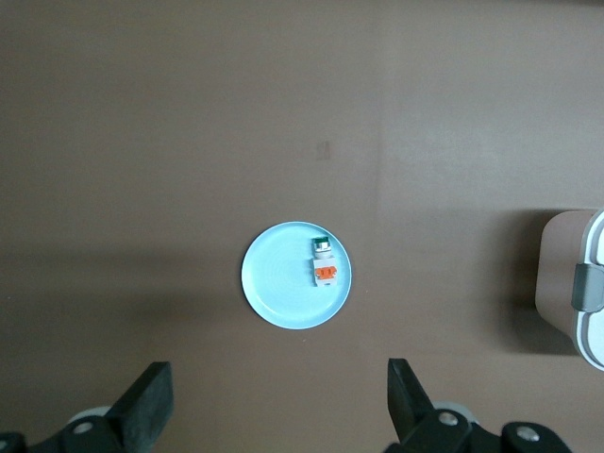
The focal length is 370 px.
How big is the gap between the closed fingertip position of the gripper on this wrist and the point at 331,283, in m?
0.47

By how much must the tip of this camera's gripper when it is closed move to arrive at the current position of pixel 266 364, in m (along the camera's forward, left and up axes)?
(0.486, 0.058, -0.177)

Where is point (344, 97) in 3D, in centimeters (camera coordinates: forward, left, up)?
(60.4, -6.6, 22.0)

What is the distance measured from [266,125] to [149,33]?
24.2cm

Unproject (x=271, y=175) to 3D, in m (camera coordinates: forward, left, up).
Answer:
(0.617, 0.057, 0.094)

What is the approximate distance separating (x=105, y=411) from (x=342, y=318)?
54.9 centimetres

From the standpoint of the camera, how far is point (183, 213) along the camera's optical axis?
0.62 meters

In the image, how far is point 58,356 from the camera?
25.60 inches

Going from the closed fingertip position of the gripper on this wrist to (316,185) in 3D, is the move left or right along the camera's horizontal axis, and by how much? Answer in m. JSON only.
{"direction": "right", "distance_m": 0.030}

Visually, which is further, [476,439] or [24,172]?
[24,172]

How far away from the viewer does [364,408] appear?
65.7 centimetres

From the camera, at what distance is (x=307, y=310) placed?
2.093ft

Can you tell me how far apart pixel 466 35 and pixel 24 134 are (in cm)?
75.6

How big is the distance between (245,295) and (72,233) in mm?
321

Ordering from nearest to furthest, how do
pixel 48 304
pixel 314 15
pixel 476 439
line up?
pixel 476 439
pixel 314 15
pixel 48 304

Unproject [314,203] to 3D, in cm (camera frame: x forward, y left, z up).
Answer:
(62.2, -1.6, 4.6)

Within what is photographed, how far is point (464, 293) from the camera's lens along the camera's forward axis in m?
0.64

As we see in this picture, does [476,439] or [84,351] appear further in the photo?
[84,351]

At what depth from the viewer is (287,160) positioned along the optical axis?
61.5 centimetres

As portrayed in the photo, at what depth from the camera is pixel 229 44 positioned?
596 mm

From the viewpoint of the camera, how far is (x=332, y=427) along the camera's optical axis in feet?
2.17

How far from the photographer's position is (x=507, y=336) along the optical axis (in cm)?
64.2

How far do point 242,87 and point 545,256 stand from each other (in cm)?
57.2

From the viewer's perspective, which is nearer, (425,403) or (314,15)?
(425,403)

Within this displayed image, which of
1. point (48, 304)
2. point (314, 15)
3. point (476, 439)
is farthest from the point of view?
point (48, 304)

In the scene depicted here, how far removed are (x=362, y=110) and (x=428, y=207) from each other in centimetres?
19.7

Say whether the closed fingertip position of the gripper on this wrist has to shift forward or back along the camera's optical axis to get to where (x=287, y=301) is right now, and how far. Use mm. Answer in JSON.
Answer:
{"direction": "forward", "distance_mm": 472}
